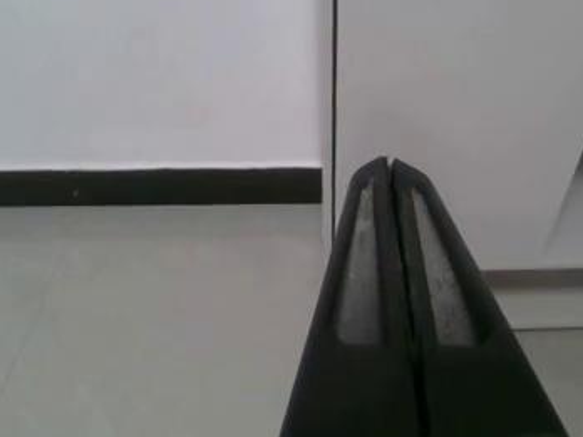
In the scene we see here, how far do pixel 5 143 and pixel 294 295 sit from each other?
43.9 centimetres

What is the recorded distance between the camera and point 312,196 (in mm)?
799

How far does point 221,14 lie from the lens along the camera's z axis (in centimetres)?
63.9

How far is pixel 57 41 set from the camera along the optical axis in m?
0.668

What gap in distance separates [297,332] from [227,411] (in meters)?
0.123

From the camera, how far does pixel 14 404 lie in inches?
25.36

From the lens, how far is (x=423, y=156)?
473mm

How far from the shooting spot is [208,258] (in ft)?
2.504

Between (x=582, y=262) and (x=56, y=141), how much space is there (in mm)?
685

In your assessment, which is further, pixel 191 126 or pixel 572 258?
pixel 191 126

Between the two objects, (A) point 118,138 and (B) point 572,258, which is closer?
(B) point 572,258

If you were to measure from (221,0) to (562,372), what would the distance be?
1.969 feet

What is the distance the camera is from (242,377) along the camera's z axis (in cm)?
65.0

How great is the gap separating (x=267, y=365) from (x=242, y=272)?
0.141 m

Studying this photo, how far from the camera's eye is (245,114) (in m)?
0.729

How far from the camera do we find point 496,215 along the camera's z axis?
0.525 meters

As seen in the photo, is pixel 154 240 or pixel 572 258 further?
pixel 154 240

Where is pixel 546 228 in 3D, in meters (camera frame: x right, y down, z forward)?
(0.262, 0.010, 0.539)

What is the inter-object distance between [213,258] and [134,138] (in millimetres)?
195

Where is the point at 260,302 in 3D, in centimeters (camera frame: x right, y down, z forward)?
(-4.0, 10.7, 71.5)

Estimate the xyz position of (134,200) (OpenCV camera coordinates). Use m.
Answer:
(-0.225, -0.027, 0.810)
